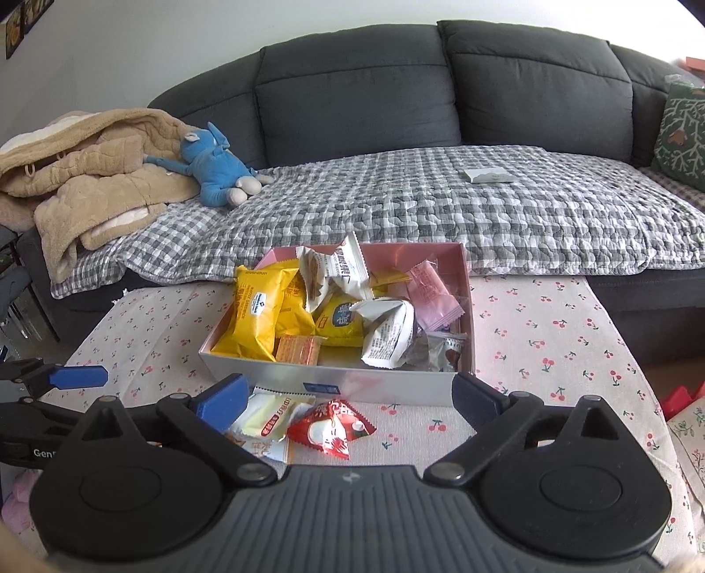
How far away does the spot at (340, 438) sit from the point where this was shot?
Around 226 millimeters
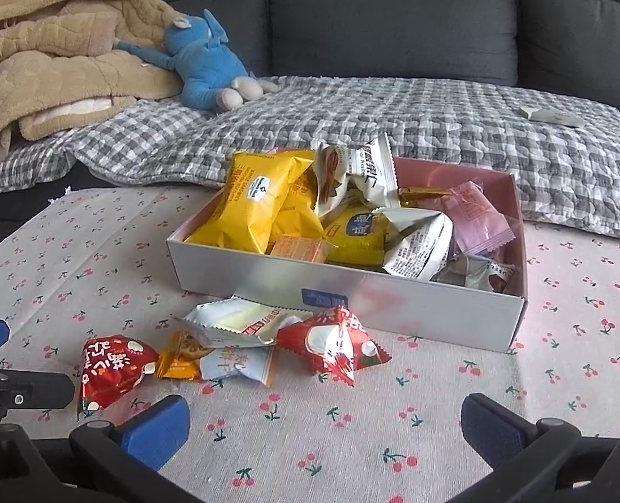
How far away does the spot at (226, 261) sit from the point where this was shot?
Around 289 millimeters
